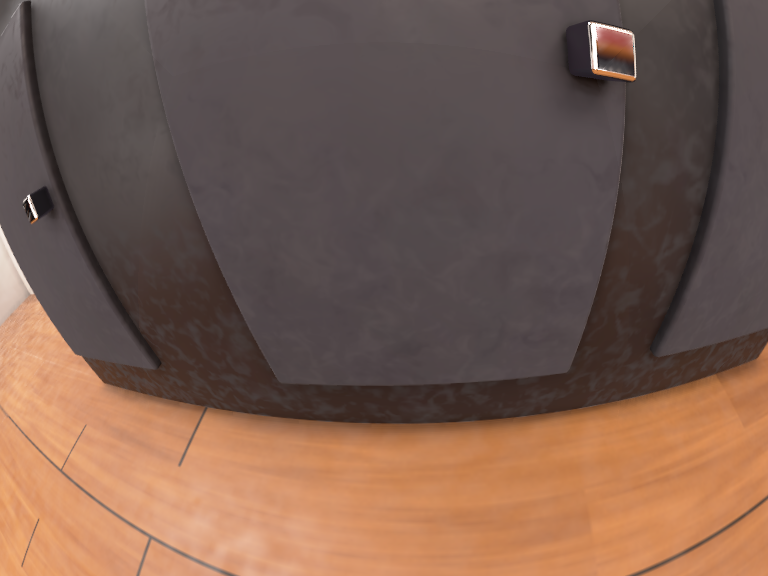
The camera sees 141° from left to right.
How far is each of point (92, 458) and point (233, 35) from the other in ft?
2.823

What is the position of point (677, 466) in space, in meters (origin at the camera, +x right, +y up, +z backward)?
(0.478, -0.291, -0.286)

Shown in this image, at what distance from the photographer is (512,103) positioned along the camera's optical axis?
187 millimetres

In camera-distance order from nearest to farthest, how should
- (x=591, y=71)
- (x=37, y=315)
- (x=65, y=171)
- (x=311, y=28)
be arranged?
(x=591, y=71), (x=311, y=28), (x=65, y=171), (x=37, y=315)

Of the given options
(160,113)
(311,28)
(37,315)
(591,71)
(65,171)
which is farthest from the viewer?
(37,315)

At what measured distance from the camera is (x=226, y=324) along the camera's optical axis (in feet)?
1.251

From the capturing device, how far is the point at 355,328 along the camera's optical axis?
0.331 metres

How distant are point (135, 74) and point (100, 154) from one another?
11.8cm

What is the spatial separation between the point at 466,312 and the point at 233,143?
267 millimetres

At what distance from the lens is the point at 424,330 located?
32.3 cm

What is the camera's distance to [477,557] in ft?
0.946

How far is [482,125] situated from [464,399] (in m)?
0.362

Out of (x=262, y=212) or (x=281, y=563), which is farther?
(x=281, y=563)

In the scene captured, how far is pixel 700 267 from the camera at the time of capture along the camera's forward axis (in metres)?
0.234

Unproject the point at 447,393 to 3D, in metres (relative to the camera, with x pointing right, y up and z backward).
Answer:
(0.090, -0.149, -0.418)

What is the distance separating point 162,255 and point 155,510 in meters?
0.462

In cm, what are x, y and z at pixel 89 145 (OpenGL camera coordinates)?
(-36.6, 17.7, -23.6)

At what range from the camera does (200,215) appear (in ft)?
0.872

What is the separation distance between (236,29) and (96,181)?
0.927 feet

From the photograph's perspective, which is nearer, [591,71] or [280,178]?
[591,71]

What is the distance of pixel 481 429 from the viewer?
45.4 cm

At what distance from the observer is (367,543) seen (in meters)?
0.328
